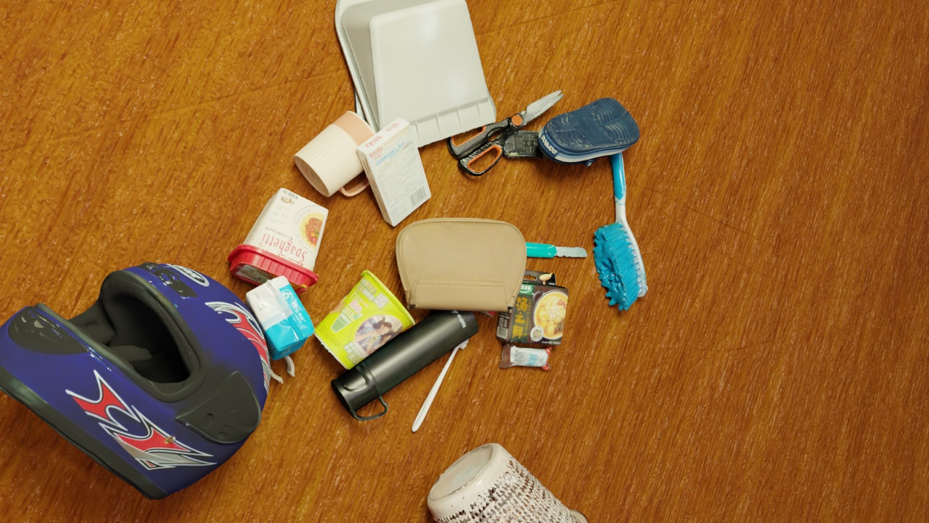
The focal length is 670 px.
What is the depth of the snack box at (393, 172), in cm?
101.6
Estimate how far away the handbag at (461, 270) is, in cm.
105.4
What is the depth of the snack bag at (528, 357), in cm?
117.4
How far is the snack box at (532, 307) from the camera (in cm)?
116.8
